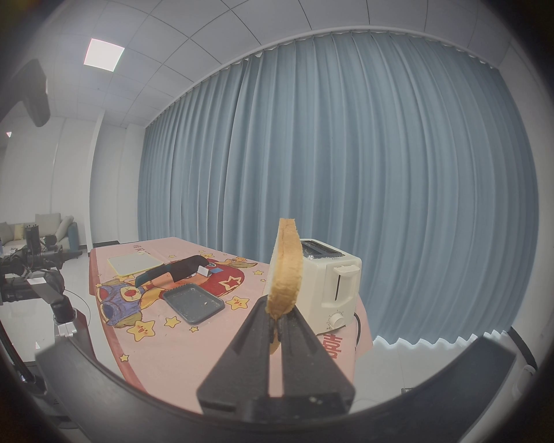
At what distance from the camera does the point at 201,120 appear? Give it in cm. About 153.1 cm from the camera.
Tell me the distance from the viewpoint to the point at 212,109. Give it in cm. Depth: 144.5 cm.
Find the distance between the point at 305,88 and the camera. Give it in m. Roughly 1.001 m.
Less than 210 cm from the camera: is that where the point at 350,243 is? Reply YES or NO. YES
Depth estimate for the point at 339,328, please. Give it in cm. 26.9 cm.
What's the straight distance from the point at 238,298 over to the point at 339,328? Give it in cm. About 26.2 cm.
